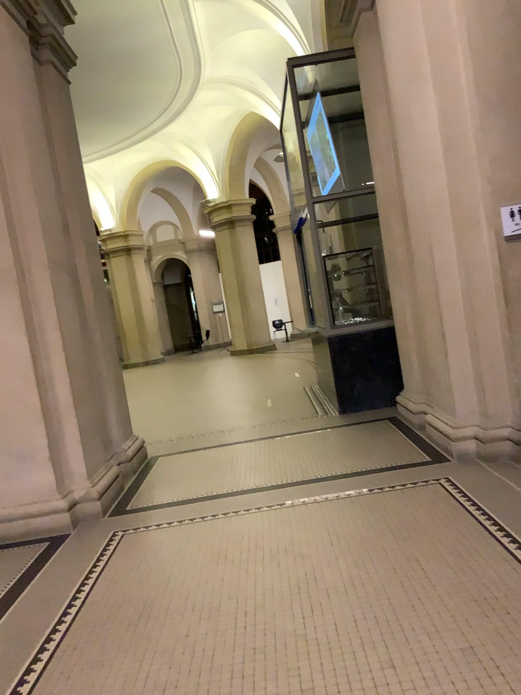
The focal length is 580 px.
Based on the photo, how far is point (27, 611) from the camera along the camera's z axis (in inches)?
121

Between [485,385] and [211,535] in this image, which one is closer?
[211,535]

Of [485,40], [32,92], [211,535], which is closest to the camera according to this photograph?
[211,535]

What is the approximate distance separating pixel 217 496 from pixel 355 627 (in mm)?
2107

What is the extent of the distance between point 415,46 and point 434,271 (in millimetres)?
1688

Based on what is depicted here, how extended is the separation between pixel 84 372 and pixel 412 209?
3.01 meters

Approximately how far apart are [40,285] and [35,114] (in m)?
1.50

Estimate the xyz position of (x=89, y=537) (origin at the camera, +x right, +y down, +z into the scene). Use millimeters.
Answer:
(-1172, 1365, 3996)

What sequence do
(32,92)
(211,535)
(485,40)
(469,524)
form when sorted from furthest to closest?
(32,92) → (485,40) → (211,535) → (469,524)

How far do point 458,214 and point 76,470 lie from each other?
11.5 feet

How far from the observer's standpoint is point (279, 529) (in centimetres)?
362

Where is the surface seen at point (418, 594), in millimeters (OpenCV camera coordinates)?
(717, 1151, 2615)

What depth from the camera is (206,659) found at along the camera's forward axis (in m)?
2.38

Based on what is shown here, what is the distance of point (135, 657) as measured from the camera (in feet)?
8.15

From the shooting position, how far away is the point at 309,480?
4465mm

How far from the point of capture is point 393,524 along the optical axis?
3422 millimetres

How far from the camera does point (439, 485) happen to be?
390cm

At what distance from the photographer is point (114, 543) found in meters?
3.83

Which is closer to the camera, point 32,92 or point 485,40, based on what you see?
point 485,40

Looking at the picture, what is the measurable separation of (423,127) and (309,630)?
3.57m

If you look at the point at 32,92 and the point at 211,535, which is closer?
the point at 211,535

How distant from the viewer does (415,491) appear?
153 inches

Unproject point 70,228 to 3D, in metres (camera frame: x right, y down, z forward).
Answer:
(-1.62, -0.96, 4.98)
